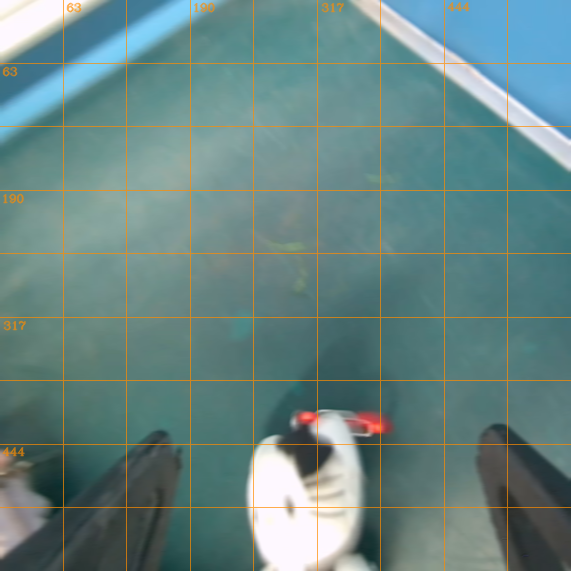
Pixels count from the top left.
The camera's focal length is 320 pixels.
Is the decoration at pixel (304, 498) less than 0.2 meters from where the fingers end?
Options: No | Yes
Yes
